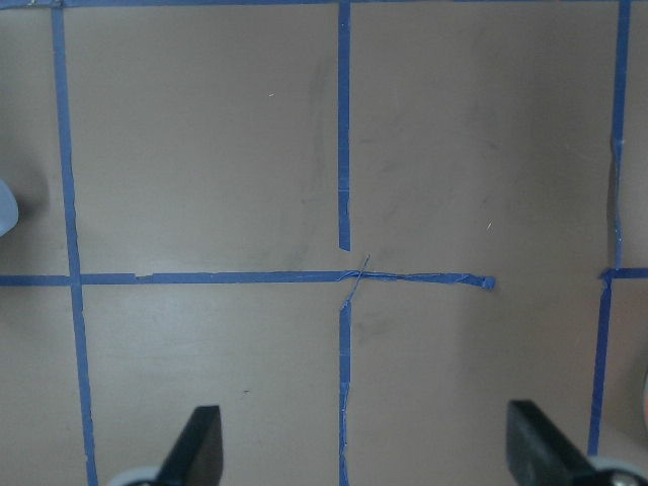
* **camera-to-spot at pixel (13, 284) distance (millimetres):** 425
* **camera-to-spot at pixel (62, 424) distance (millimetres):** 443
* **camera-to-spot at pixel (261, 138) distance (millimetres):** 408
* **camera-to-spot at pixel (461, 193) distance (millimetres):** 415
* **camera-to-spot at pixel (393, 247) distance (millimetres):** 421
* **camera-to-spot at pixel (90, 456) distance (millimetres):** 447
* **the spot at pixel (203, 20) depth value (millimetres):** 396
